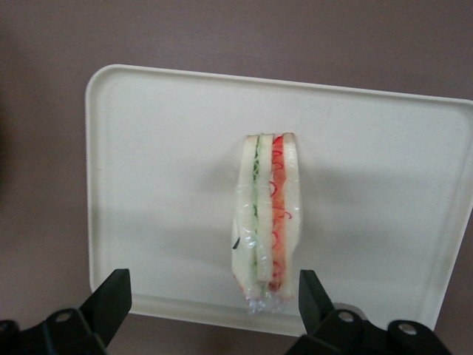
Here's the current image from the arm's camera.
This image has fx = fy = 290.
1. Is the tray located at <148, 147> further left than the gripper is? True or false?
true
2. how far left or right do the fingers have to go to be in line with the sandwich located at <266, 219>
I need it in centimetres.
right 3.5
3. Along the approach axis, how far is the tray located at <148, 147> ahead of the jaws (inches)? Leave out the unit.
5.5
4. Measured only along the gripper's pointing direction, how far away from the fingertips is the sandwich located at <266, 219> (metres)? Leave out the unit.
0.072
